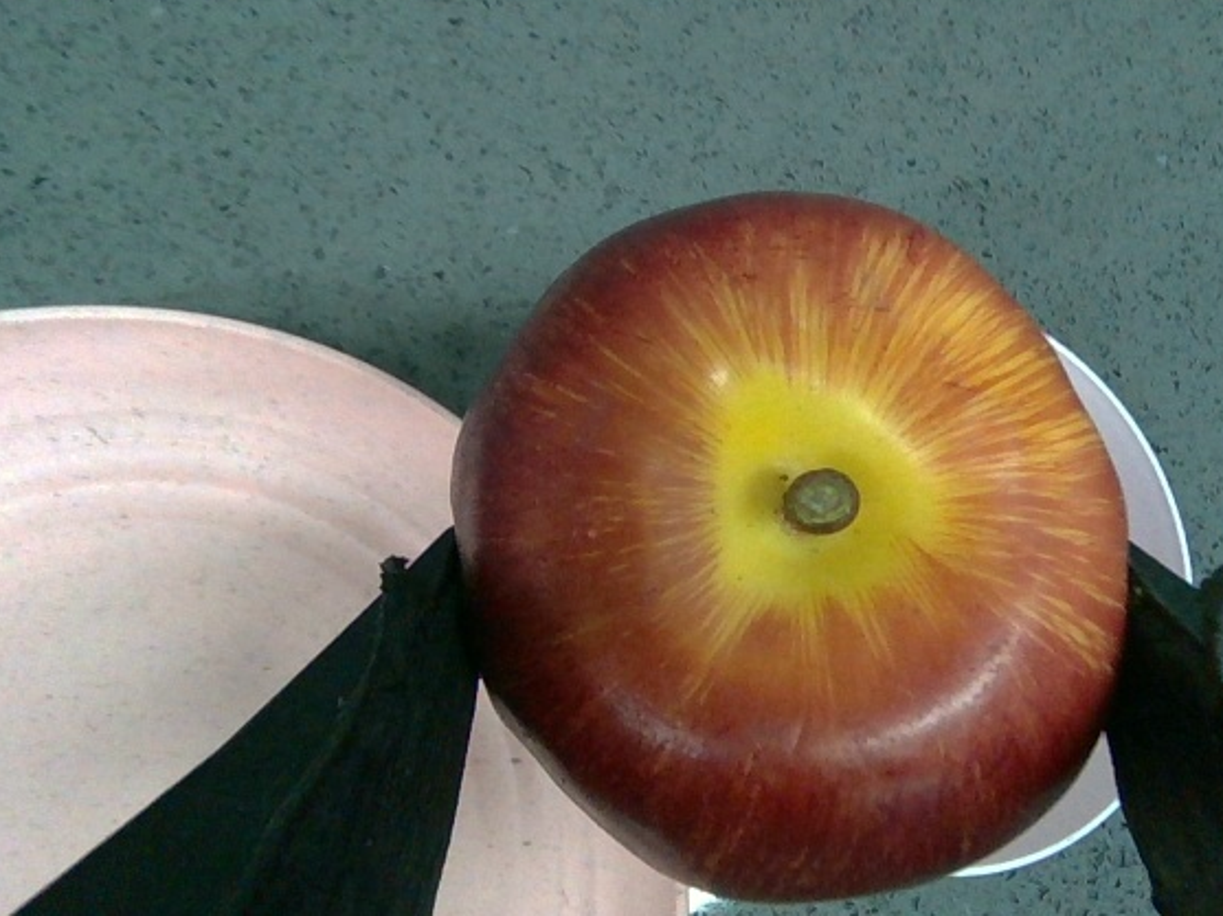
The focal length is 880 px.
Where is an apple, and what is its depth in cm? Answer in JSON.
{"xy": [793, 532], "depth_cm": 8.1}
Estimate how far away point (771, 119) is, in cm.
26.1
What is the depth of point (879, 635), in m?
0.078
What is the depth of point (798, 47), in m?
0.272
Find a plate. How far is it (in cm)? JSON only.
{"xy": [207, 477], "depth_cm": 18.4}
